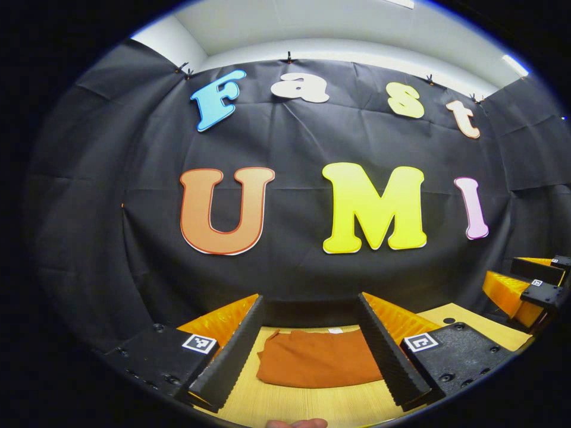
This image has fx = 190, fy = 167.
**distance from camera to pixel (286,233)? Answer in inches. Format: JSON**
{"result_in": 21.3}

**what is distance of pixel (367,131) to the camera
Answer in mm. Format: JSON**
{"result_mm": 574}

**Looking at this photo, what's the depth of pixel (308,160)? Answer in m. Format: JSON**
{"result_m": 0.569}

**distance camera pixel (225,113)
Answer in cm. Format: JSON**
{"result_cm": 60.8}

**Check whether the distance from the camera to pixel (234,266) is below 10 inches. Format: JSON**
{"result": false}

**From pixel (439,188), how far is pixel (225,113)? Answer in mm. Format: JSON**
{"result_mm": 860}

